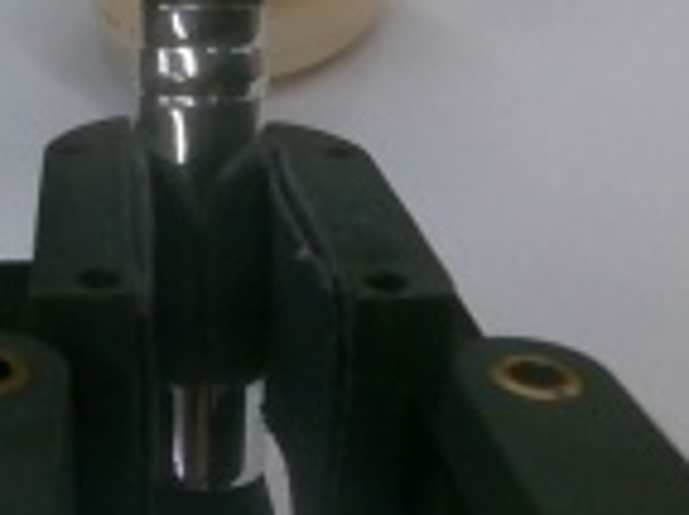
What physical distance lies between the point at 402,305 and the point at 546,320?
205 millimetres

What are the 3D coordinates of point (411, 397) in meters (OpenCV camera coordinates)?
(0.004, 0.009, 0.075)

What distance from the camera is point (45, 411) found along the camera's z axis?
0.061 m

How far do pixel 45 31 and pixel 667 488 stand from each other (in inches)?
13.22

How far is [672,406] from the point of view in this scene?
255mm

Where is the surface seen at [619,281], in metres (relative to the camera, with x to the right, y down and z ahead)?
(0.065, 0.005, 0.280)

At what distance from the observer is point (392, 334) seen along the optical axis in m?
0.072

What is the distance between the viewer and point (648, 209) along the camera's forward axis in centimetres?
29.8

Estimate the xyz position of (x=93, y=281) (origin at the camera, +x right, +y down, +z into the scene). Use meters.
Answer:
(-0.016, 0.002, 0.068)

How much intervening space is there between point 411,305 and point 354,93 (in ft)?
0.876

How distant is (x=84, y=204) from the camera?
7.7 centimetres

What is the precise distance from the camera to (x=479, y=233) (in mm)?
292

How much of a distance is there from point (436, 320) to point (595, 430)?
12mm

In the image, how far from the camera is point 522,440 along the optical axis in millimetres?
66

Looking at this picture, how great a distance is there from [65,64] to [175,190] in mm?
283

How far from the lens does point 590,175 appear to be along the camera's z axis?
306 mm

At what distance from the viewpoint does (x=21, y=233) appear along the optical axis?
0.954 ft
